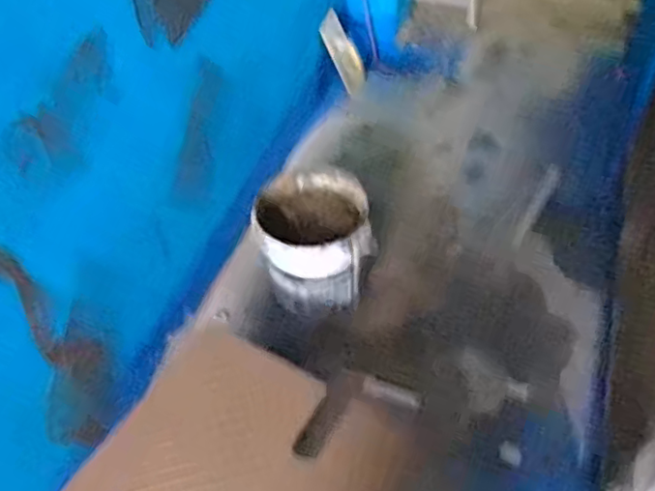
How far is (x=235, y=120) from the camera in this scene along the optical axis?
1.698m

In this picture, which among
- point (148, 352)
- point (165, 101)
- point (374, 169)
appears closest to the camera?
point (165, 101)

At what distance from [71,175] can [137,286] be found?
0.368 meters

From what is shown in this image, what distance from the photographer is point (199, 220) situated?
1615mm

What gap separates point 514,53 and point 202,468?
2211 millimetres

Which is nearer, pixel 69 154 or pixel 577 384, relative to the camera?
pixel 69 154

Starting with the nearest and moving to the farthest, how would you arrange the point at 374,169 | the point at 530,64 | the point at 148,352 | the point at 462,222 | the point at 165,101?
the point at 165,101 → the point at 148,352 → the point at 462,222 → the point at 374,169 → the point at 530,64

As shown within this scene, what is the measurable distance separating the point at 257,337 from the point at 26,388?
0.603 metres

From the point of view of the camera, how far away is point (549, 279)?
1857 millimetres

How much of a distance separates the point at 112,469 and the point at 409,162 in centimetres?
152.7

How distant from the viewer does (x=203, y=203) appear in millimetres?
1615

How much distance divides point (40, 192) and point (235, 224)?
795 mm

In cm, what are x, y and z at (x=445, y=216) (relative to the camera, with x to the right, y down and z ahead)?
(40.6, -10.2, 213.2)

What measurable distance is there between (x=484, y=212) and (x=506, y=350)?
53.8 centimetres

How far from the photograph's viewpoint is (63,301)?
1.222 metres

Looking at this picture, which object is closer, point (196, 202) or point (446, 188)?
point (196, 202)

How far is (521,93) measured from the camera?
278.6 centimetres

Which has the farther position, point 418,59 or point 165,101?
point 418,59

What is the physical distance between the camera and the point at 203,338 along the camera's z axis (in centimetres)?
126.7

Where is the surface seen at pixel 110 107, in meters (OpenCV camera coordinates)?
(-0.419, -0.267, 1.186)

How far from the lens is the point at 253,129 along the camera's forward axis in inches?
72.42

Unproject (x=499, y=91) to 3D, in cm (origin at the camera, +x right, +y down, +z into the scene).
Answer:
(77.5, -69.5, 278.7)

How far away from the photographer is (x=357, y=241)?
1542 millimetres
